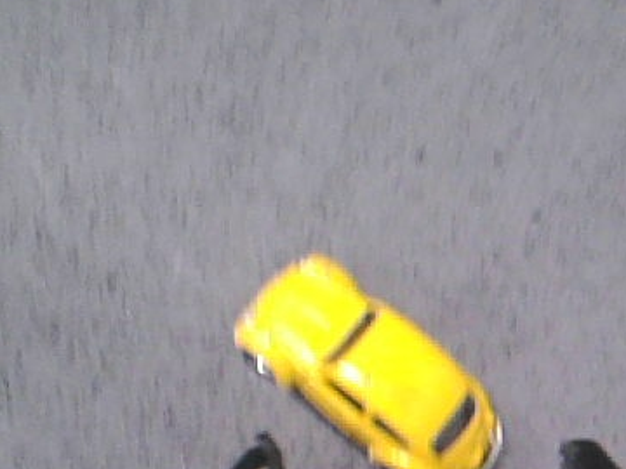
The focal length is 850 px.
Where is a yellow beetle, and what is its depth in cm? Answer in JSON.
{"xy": [331, 343], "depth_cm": 30.6}
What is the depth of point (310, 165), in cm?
36.2
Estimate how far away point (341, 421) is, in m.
0.313
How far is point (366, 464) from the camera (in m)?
0.328
